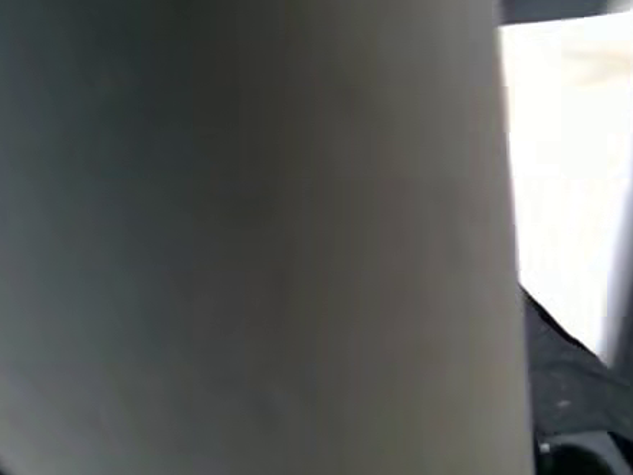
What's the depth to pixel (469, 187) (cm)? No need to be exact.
About 5 centimetres from the camera.

